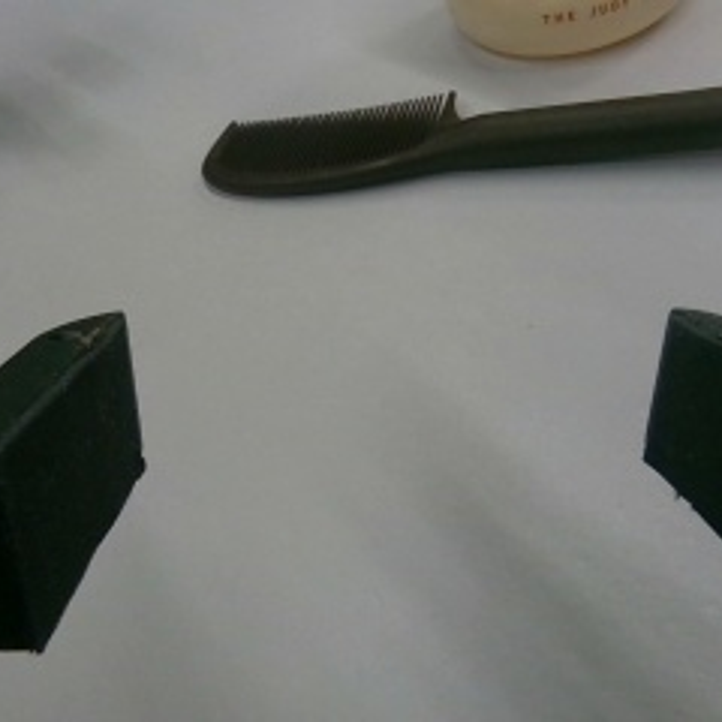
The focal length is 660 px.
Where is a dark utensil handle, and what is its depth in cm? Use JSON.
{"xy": [708, 118], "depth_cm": 20.3}
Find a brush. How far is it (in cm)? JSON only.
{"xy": [332, 151], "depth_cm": 25.6}
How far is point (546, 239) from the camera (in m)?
0.210
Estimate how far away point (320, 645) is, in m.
0.151
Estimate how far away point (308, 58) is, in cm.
32.1
